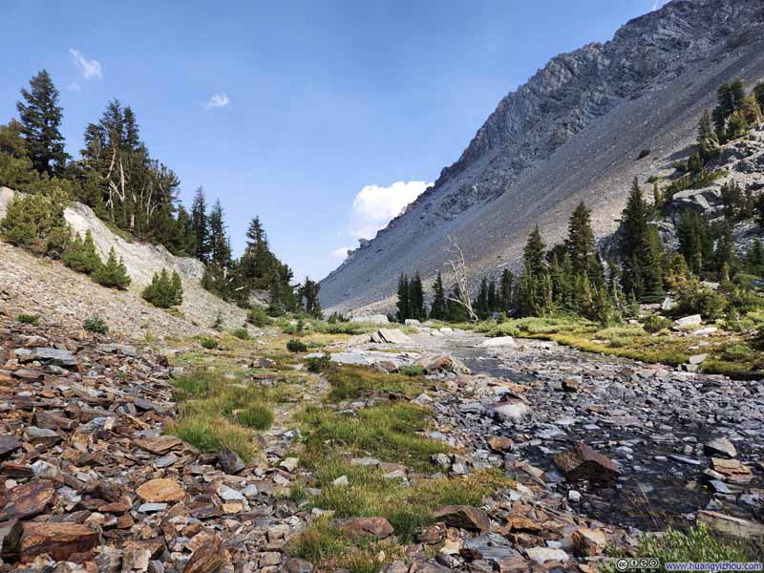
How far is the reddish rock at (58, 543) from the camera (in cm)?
285.0
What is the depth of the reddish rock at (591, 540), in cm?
315.0
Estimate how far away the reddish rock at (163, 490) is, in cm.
390.0
